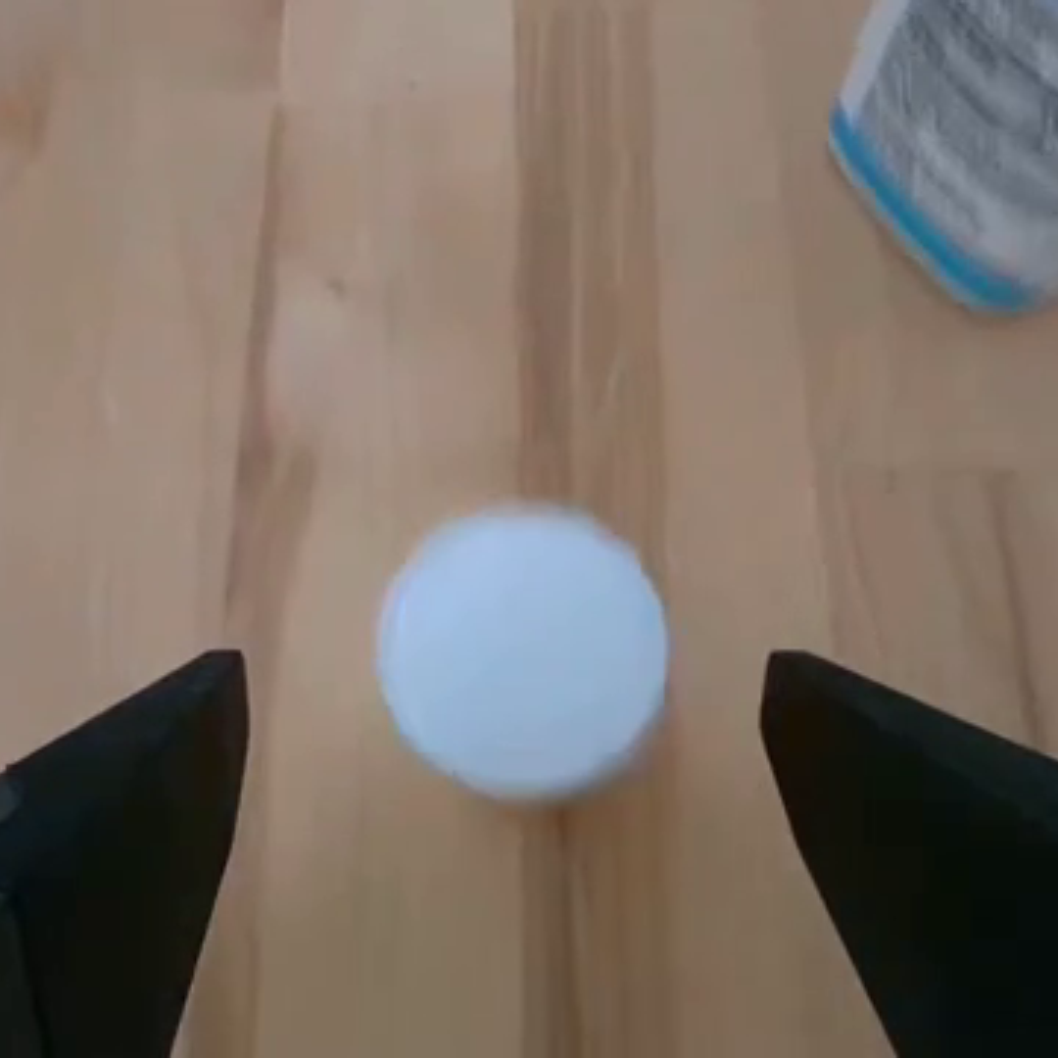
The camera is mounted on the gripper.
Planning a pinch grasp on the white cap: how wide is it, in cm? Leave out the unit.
2.5
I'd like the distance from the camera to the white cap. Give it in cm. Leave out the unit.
8.4
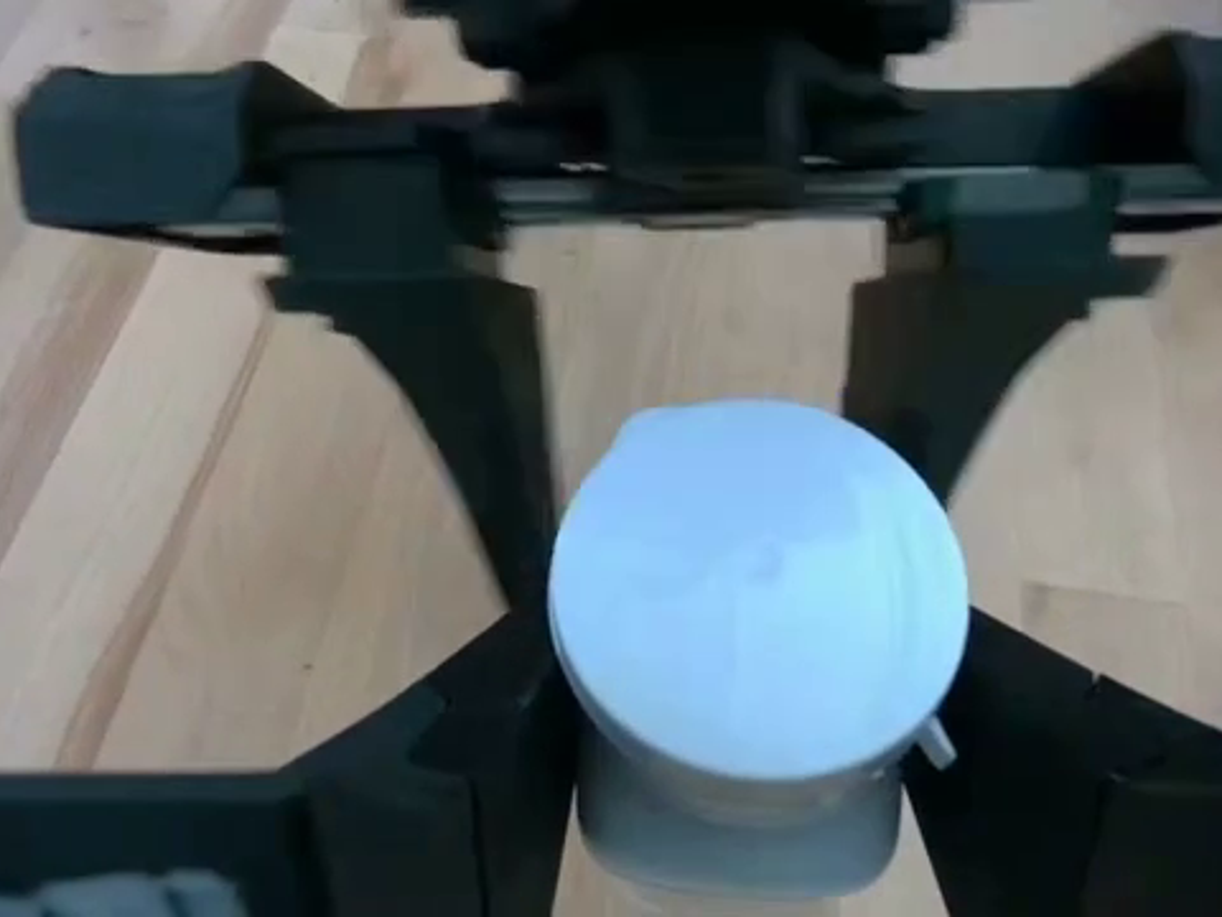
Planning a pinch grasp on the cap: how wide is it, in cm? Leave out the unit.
3.8
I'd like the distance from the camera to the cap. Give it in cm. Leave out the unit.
7.6
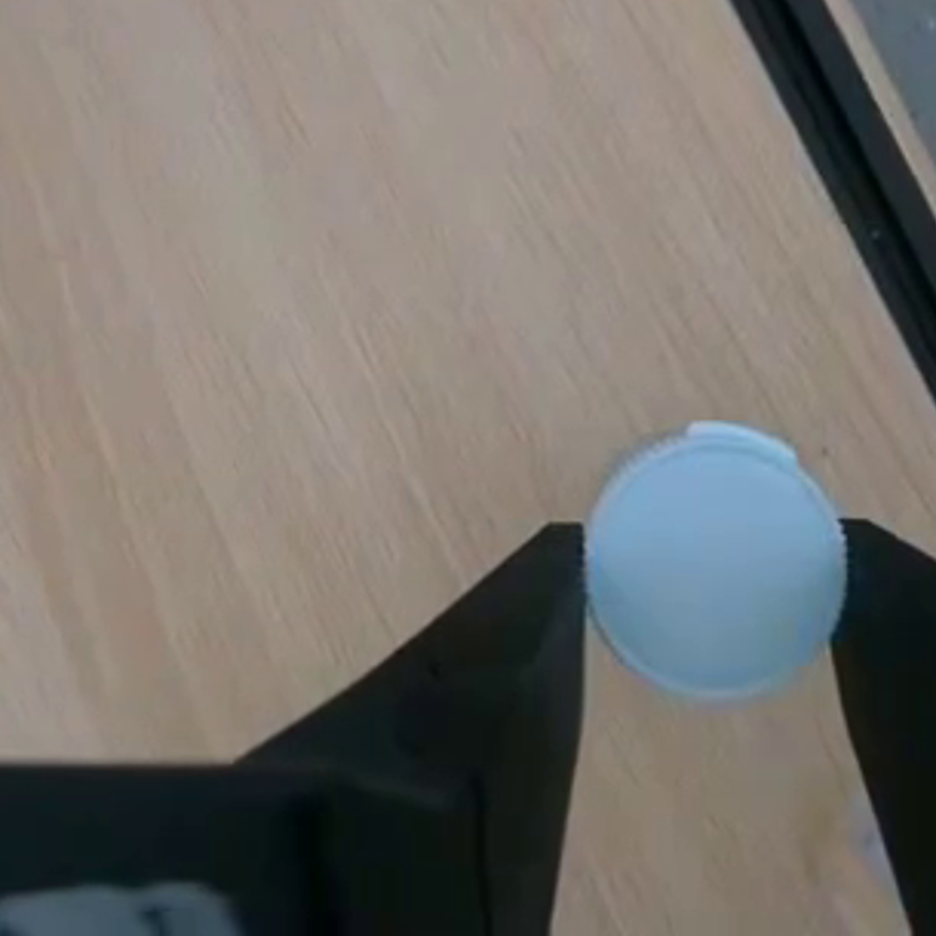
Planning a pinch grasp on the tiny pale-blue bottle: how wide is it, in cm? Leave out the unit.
2.5
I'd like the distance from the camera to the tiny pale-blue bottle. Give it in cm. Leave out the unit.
9.5
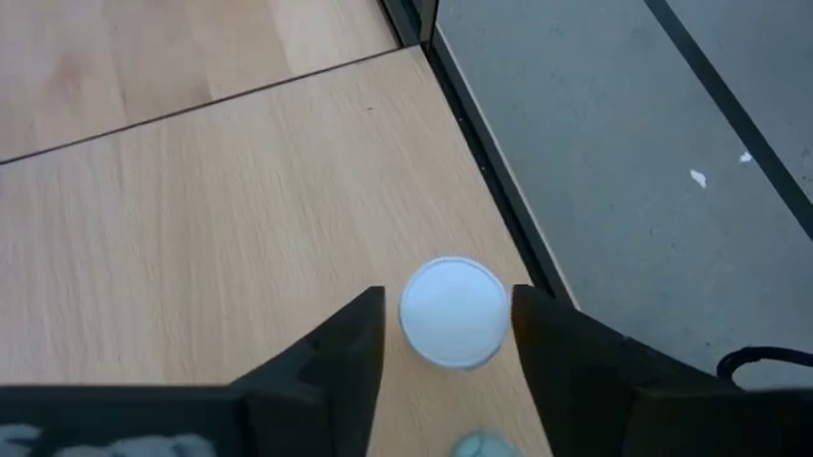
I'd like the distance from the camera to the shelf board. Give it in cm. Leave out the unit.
16.3
